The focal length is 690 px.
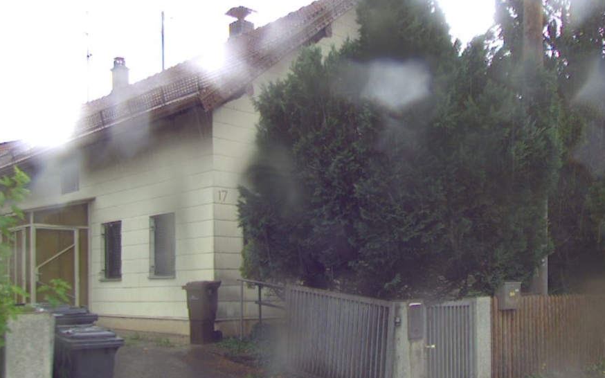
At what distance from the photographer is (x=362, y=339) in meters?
7.15

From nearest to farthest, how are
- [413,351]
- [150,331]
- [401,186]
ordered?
[413,351] < [401,186] < [150,331]

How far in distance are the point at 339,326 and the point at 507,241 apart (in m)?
2.29

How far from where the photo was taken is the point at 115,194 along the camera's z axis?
543 inches

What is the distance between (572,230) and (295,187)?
906 cm

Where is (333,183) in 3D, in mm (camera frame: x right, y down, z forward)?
(351, -58, 7946)

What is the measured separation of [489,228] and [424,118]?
1705 millimetres

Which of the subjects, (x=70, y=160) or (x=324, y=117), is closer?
(x=324, y=117)

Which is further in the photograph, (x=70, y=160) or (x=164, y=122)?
(x=70, y=160)

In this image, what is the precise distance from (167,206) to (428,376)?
6597mm

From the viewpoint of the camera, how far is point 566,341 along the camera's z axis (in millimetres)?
9011

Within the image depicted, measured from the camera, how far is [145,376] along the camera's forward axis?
788 centimetres

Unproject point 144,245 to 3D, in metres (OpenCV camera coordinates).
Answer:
(-3.00, 1.02, 12.86)

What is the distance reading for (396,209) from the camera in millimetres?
7627

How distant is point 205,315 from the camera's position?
10.2 meters

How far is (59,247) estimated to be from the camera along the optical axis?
1389 cm

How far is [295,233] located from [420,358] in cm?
236

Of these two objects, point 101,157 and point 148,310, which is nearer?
point 148,310

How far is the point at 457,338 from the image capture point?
24.2ft

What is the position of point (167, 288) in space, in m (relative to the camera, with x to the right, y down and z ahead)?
(-2.44, 1.71, 12.19)

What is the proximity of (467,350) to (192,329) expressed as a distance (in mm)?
4556

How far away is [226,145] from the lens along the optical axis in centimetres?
1174

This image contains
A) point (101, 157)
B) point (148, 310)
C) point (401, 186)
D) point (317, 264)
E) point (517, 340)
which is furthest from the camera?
point (101, 157)
